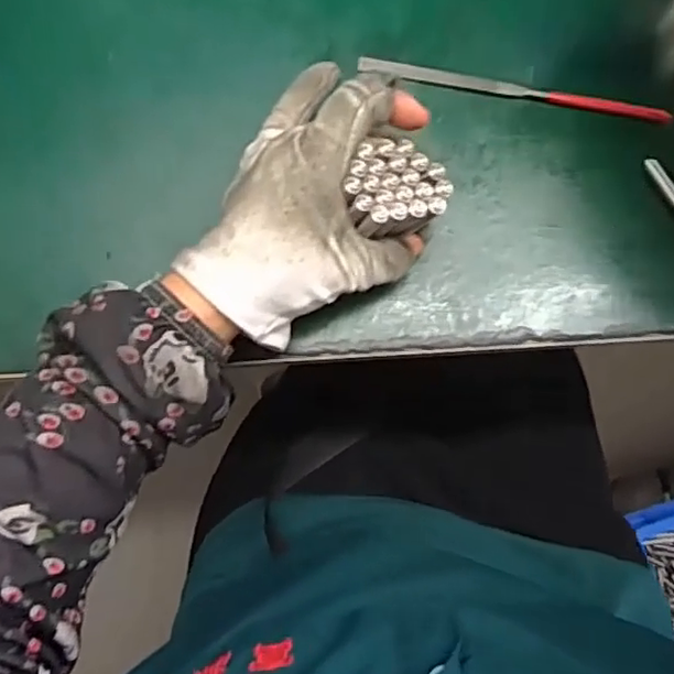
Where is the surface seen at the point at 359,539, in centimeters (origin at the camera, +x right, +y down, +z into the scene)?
(1.5, 12.8, 43.1)

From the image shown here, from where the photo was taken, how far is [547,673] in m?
0.245

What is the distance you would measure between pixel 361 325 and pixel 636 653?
7.48 inches

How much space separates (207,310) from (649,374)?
32.86 inches

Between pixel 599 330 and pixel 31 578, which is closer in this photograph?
pixel 31 578

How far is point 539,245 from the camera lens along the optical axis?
1.128 ft

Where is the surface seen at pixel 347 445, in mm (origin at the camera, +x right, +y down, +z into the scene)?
(9, 84, 527)

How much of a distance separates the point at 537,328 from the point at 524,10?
166 millimetres

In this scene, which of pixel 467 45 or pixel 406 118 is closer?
pixel 406 118

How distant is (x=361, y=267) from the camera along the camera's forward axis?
30.3 centimetres

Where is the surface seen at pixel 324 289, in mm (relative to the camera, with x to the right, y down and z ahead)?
(-5, -21, 299)

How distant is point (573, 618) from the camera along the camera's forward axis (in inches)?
12.49

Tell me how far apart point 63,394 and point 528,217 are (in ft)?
0.760

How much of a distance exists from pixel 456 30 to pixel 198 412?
23.5 centimetres

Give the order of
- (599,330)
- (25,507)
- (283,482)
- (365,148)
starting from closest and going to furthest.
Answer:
(25,507) < (365,148) < (599,330) < (283,482)

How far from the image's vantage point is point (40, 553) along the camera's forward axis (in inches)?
10.68

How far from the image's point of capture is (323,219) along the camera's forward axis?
29.1 cm

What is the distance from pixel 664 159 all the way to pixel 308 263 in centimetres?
19.6

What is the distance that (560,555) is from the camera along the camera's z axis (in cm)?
43.9

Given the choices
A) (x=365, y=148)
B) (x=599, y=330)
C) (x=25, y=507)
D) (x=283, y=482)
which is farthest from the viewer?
(x=283, y=482)

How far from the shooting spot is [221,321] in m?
0.290

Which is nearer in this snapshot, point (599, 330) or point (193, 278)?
point (193, 278)

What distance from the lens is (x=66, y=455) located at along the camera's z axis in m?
0.273
